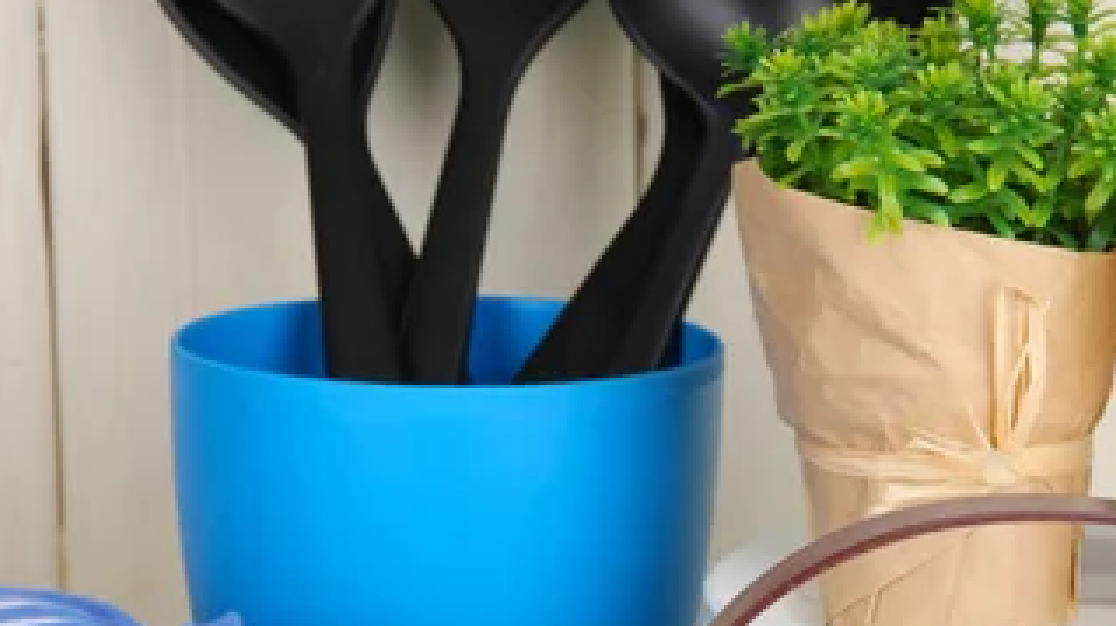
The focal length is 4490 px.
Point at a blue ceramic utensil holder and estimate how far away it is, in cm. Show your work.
Pixel: (446, 494)
Opposite edges: (180, 466), (704, 529)
Size in the image = sqrt((704 - 180)^2 + (529 - 466)^2) = 528 px
Physical size ≈ 14.0 cm
Distance = focal length * physical size / size in the image = 4490 * 14.0 / 528 = 119.1 cm
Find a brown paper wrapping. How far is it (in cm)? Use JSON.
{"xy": [935, 400], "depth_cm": 107.8}
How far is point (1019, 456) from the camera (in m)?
1.081
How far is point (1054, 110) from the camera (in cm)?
106.5
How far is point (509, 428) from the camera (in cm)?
117.3
